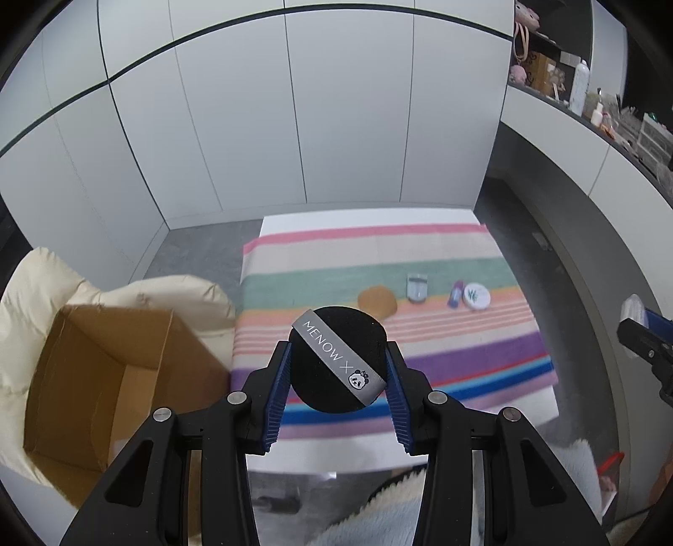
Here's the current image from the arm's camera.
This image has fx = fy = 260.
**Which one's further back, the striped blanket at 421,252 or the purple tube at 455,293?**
The striped blanket

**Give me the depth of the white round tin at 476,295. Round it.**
42 cm

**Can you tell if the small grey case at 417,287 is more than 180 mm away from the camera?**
Yes

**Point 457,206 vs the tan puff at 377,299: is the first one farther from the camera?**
Yes

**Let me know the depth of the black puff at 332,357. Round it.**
11 cm

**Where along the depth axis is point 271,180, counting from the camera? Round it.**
114 cm

